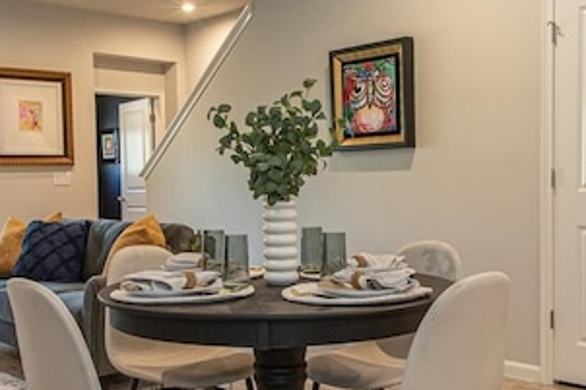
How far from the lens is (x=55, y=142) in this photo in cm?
707

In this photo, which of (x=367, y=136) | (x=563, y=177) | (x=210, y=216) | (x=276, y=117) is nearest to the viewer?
(x=276, y=117)

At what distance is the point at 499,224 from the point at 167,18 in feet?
16.0

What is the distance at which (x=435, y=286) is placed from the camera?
2351 mm

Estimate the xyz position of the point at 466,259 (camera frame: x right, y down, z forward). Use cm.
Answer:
(95, 35, 414)

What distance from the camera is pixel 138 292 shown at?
2.14 m

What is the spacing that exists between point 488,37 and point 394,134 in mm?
763

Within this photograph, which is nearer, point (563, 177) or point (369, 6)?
point (563, 177)

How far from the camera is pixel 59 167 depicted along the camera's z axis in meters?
7.12

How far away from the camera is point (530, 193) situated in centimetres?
386

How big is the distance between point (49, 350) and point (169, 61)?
6.50m

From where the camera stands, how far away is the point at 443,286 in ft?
7.78

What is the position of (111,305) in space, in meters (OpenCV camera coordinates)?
(-0.50, 0.31, 2.10)

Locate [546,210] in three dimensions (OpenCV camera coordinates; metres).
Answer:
(1.27, 0.08, 3.80)

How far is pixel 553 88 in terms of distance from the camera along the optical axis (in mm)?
3754

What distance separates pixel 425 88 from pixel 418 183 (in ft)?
1.77

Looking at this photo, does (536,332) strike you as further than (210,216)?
No

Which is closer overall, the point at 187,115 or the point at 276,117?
the point at 276,117

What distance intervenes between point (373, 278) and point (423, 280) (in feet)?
1.45

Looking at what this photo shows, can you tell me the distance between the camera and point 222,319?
184 cm

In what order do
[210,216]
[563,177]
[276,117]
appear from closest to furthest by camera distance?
1. [276,117]
2. [563,177]
3. [210,216]

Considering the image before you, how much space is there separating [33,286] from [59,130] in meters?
5.58

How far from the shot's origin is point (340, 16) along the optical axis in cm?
481
